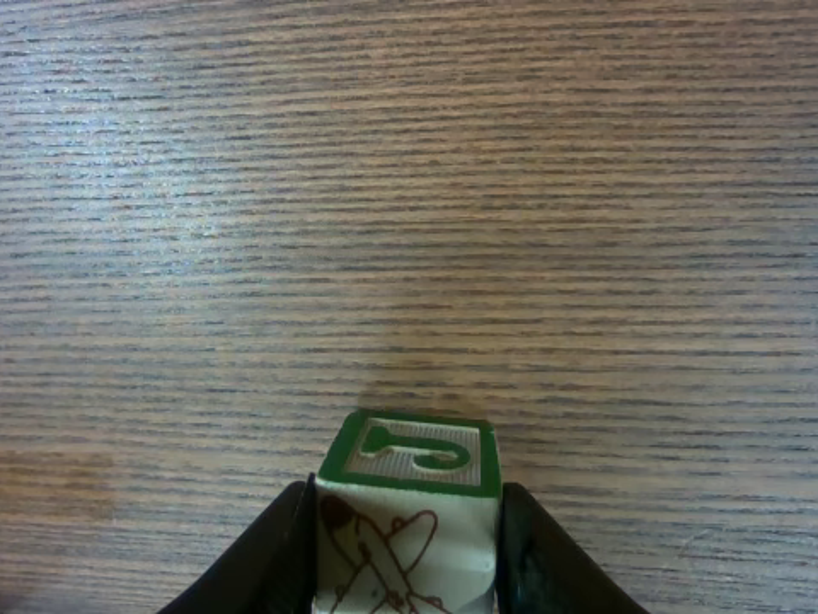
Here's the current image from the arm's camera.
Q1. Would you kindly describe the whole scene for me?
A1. Two dark gripper fingers hold a pale toy block at the bottom of the view. The block has a green-framed top with a raised letter-like shape, and a reddish-brown drawing on its side. Behind it is a brown surface with a streaky wood grain, with a patch of bluish glare at the upper left.

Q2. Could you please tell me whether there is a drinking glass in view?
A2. No, there isn't.

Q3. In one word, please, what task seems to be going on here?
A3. Grasping

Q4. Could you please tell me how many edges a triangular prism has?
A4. Nine edges.

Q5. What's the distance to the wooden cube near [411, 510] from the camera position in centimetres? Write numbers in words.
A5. Nine centimetres

